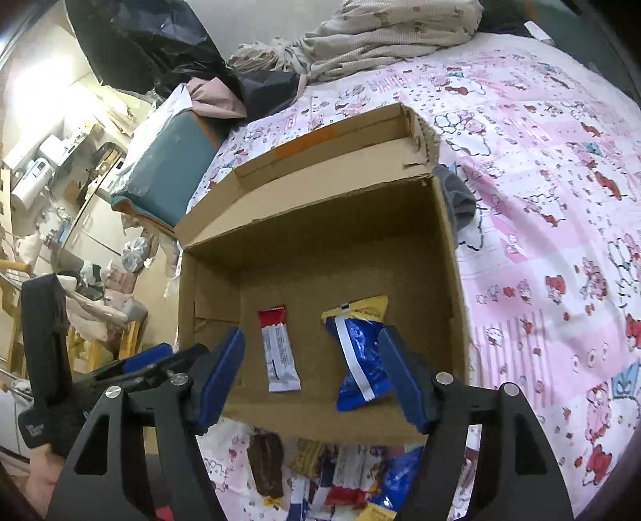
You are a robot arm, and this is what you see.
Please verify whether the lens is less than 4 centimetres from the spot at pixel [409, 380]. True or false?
False.
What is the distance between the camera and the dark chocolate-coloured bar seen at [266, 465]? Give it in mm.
Roughly 228 millimetres.
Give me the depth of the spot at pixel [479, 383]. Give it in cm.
Roughly 17.7 centimetres.
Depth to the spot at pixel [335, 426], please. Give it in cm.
Roughly 17.0 centimetres.
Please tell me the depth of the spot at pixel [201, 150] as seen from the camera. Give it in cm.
Roughly 70.7 centimetres.
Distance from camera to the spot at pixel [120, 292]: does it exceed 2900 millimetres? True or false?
False.
